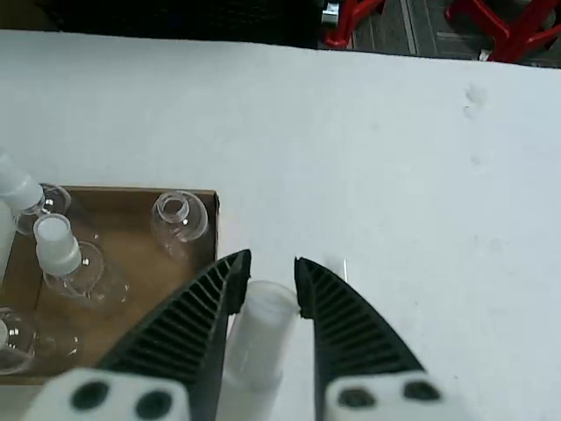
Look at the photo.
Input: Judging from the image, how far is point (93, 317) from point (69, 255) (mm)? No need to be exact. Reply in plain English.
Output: Around 133 mm, point to point.
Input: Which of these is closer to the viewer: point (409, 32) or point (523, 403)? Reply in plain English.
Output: The nearer one is point (523, 403).
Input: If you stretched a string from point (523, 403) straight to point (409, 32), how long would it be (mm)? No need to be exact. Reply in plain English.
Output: About 1510 mm, straight-line.
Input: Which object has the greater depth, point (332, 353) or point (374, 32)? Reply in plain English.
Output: Point (374, 32) lies farther out.
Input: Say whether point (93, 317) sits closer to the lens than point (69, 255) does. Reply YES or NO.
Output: NO.
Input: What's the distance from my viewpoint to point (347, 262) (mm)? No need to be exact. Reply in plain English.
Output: Roughly 384 mm from the viewpoint.
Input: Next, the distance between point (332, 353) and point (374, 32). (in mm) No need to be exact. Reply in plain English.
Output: Just about 1647 mm.
